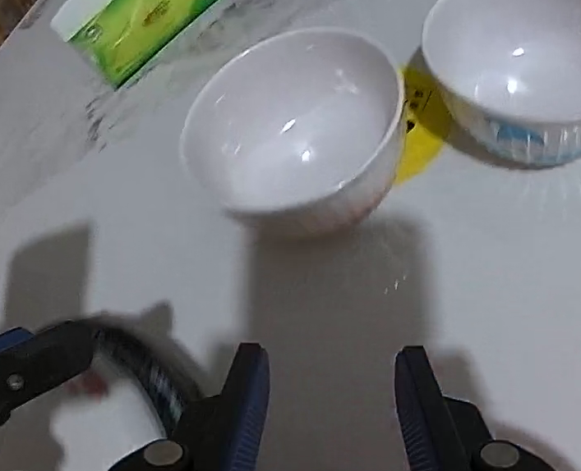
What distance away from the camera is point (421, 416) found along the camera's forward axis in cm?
9.1

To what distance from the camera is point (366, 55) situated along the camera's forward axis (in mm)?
245

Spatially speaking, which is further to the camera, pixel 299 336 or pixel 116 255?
pixel 116 255

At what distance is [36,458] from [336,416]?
0.617 ft

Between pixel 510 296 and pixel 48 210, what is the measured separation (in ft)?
1.122

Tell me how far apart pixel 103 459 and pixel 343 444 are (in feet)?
0.433

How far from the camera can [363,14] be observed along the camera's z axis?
345 mm

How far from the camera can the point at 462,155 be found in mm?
260

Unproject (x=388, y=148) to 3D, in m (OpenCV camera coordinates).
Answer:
(0.041, -0.037, 0.210)

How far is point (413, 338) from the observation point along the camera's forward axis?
0.226 m

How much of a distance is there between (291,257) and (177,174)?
4.49 inches

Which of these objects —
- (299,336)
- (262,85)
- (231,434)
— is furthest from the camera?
(262,85)

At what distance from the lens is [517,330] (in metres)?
0.209

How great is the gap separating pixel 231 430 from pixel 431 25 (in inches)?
8.50

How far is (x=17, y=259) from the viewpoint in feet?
1.199

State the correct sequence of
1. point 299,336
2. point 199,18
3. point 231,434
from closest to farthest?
point 231,434, point 299,336, point 199,18

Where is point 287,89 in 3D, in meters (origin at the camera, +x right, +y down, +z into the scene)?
(-0.003, -0.083, 0.280)

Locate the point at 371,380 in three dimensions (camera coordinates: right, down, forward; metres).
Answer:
(0.036, 0.067, 0.225)

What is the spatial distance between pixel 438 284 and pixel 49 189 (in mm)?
320

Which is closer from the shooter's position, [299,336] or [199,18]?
[299,336]

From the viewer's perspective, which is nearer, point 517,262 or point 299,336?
point 517,262

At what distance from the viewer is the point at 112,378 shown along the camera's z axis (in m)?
0.248

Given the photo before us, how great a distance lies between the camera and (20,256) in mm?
367
